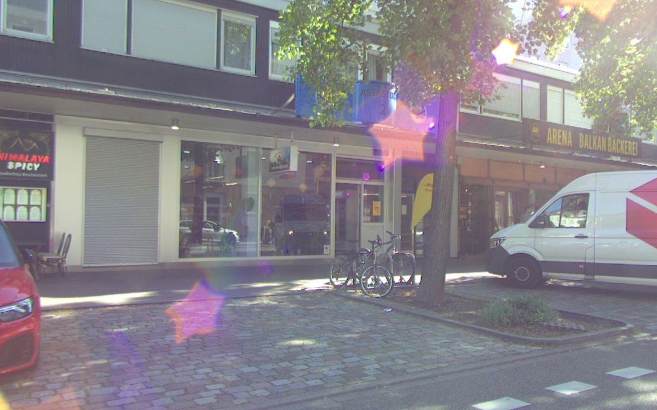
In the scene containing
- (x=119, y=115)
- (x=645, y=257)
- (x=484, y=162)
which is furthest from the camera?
(x=484, y=162)

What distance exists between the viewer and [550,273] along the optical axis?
12.2 metres

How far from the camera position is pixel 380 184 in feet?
58.6

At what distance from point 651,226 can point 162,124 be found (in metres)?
11.0

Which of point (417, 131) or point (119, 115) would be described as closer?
point (119, 115)

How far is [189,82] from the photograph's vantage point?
556 inches

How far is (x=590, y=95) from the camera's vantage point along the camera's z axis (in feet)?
56.0

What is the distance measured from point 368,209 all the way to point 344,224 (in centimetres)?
134

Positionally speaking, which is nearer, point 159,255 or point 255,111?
point 255,111

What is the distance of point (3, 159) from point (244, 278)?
5.67 m

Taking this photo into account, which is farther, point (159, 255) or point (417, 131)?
point (417, 131)

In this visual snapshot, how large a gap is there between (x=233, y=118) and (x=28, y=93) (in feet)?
14.0

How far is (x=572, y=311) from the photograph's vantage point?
902cm

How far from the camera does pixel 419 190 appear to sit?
16783mm

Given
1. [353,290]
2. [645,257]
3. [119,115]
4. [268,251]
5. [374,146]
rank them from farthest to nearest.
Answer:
[374,146] > [268,251] > [119,115] > [645,257] > [353,290]

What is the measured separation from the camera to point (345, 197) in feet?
61.2

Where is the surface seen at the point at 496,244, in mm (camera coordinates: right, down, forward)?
(3819, 851, 12740)

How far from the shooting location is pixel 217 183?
3523cm

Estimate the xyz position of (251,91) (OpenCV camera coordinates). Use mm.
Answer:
(-2066, -2926, 15051)

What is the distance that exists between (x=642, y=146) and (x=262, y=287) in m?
22.4

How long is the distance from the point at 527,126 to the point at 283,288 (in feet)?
37.0

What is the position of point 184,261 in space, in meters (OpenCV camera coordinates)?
(-3.57, 1.36, 13.95)

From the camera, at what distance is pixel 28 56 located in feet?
39.9
